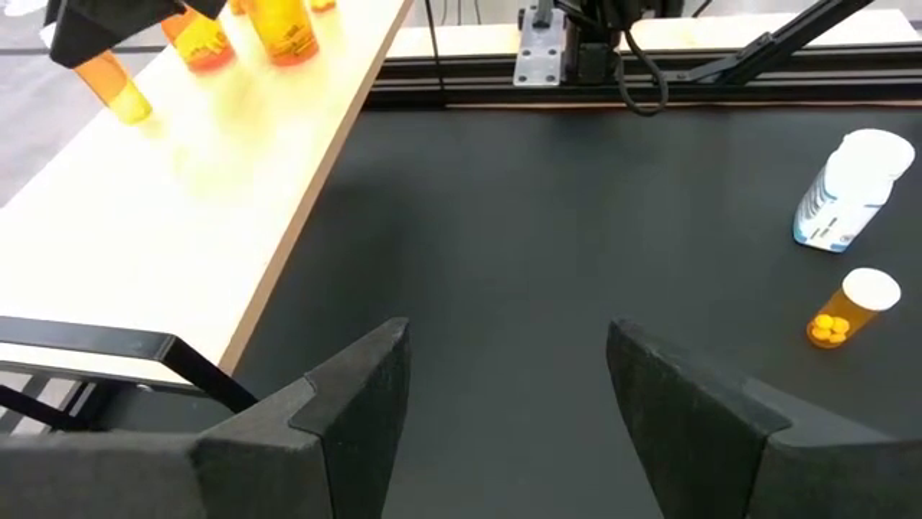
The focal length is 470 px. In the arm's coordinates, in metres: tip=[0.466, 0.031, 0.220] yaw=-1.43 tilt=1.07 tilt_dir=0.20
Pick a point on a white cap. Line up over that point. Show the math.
White cap: at (869, 286)
Spot straight below the gripper: below the image
Gap right in the image ≈ 0.217 m
Gap up in the image ≈ 0.116 m
Image right, in the arm's axes = (cos(yaw), sin(yaw)) = (cos(-1.43), sin(-1.43)) = (0.140, -0.990)
Image up, in the arm's axes = (-sin(yaw), cos(yaw)) = (0.990, 0.140)
Move = gap right * image right + gap up * image up = 0.217 * (0.140, -0.990) + 0.116 * (0.990, 0.140) = (0.145, -0.199) m
Target = tip + move = (0.466, 0.031) + (0.145, -0.199) = (0.611, -0.168) m
Length of the move = sqrt(0.145^2 + (-0.199)^2) = 0.246 m
Already lined up (within 0.02 m)? 0.246 >= 0.02, so no
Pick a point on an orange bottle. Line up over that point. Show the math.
Orange bottle: at (193, 30)
Spot straight below the gripper: below the image
Gap right in the image ≈ -0.213 m
Gap up in the image ≈ 0.293 m
Image right, in the arm's axes = (cos(yaw), sin(yaw)) = (cos(-1.43), sin(-1.43)) = (0.140, -0.990)
Image up, in the arm's axes = (-sin(yaw), cos(yaw)) = (0.990, 0.140)
Move = gap right * image right + gap up * image up = -0.213 * (0.140, -0.990) + 0.293 * (0.990, 0.140) = (0.260, 0.252) m
Target = tip + move = (0.466, 0.031) + (0.260, 0.252) = (0.726, 0.283) m
Length of the move = sqrt(0.260^2 + 0.252^2) = 0.362 m
Already lined up (within 0.02 m)? 0.362 >= 0.02, so no
